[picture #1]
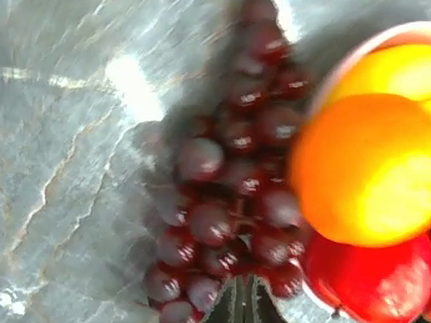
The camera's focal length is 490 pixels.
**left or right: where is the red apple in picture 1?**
Right.

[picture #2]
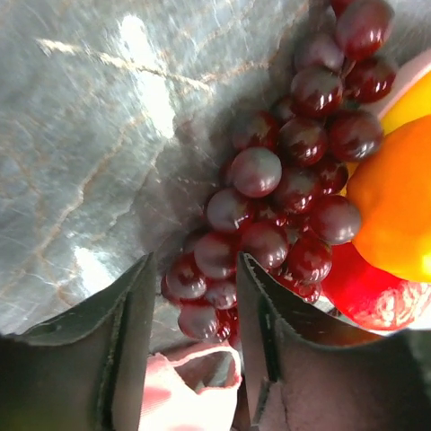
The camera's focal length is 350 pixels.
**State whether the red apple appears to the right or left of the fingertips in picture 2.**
Right.

